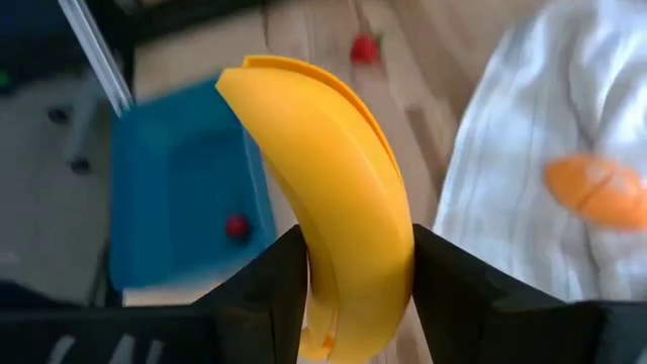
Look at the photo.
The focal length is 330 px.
[request] If you moved straight from the lens to each object at the same pace, which trip, to the banana or the red cherry at (365, 51), would be slower?
[reply] The red cherry.
[request] When adding a border on one side to centre the white cloth at (558, 105), which side is left without a border, left or right?
[reply] Left.
